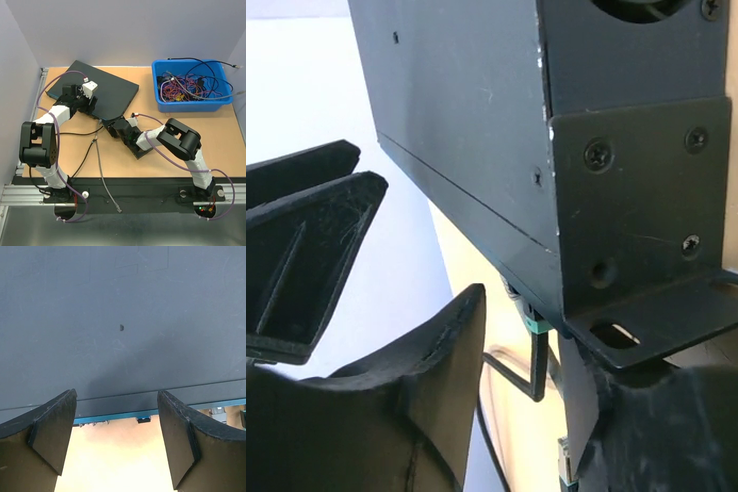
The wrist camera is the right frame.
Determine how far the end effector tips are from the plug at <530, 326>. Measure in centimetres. It's 1.2 centimetres.
